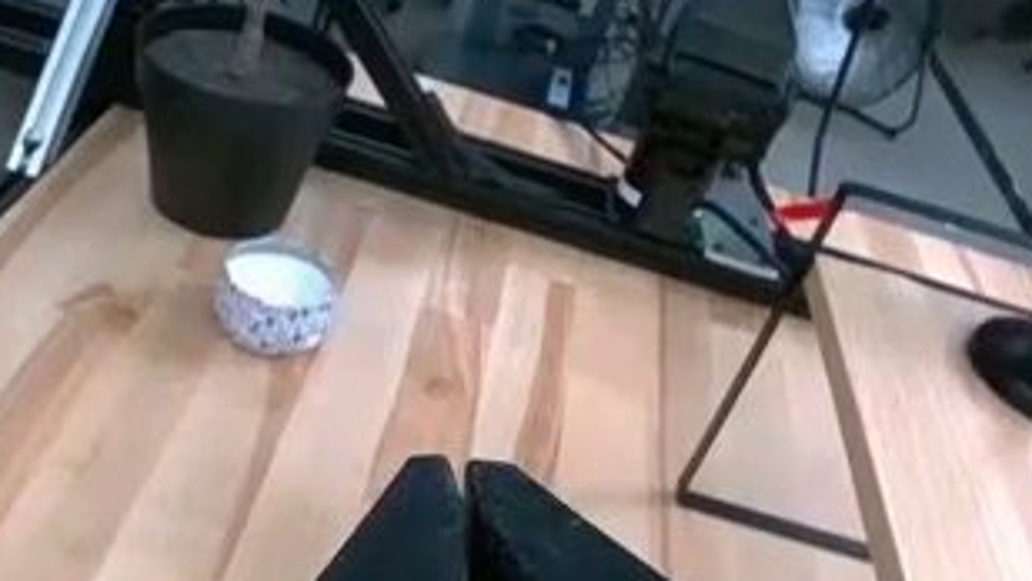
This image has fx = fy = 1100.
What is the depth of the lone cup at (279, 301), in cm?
54.1
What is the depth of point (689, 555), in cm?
50.9
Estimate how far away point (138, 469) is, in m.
0.470
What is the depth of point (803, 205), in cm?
74.5
